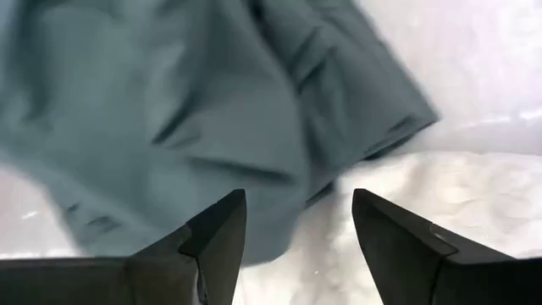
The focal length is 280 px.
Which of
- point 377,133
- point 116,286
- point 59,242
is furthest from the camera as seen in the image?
point 59,242

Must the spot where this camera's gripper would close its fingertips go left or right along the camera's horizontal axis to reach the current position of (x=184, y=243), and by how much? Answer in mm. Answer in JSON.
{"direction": "left", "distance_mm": 31}

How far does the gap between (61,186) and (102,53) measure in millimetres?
83

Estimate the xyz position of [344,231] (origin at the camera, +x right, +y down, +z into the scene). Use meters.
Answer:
(0.040, 0.044, 0.156)

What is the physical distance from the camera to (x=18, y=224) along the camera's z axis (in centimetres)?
21.4

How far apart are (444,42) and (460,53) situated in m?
0.013

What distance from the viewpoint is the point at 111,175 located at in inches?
6.01

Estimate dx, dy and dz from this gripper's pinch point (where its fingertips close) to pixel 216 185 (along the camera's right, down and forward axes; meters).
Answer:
(-0.040, -0.003, 0.032)

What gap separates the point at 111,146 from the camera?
15.7 cm

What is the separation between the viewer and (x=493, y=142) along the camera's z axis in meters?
0.168

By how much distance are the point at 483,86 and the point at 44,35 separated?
0.275 m

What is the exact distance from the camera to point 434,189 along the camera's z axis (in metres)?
0.145

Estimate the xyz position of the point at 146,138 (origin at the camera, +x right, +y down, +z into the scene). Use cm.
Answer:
(-7.3, -1.0, 15.5)

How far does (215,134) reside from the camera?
0.141 m

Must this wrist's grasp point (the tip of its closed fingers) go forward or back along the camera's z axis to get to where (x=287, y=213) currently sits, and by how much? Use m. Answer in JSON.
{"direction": "forward", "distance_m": 0.034}

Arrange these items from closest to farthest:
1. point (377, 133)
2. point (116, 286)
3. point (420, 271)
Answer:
point (116, 286) < point (420, 271) < point (377, 133)

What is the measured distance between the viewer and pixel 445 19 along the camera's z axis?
184 millimetres

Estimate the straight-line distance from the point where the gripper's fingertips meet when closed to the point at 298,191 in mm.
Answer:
32

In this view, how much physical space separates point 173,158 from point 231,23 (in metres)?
0.078

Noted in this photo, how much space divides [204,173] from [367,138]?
0.086 meters

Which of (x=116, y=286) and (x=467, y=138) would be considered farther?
(x=467, y=138)

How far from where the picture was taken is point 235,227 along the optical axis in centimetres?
8.8

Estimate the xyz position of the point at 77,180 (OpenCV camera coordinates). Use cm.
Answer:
(-10.9, 1.4, 15.1)

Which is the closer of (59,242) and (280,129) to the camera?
(280,129)

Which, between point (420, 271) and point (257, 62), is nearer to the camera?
point (420, 271)

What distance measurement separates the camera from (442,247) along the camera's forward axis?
61 mm

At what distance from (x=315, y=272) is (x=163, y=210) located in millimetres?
99
